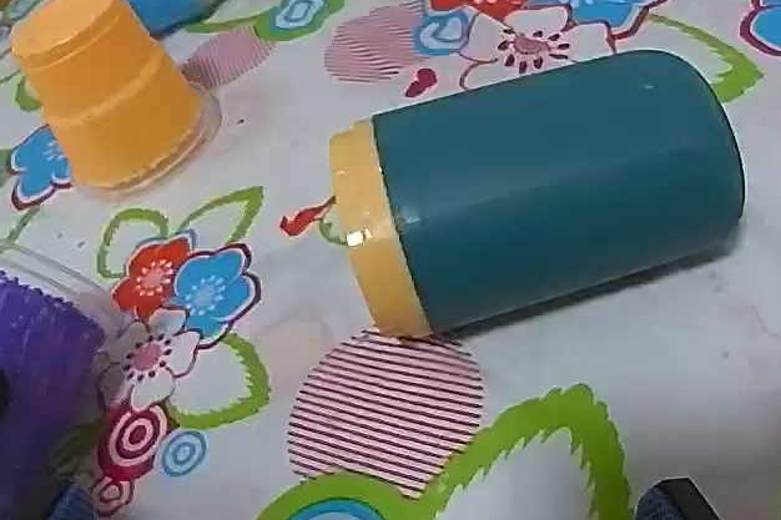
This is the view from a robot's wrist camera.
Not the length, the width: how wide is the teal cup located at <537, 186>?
Probably around 6.3 cm.

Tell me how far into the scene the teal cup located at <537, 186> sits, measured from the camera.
Somewhere near 18.8 cm.

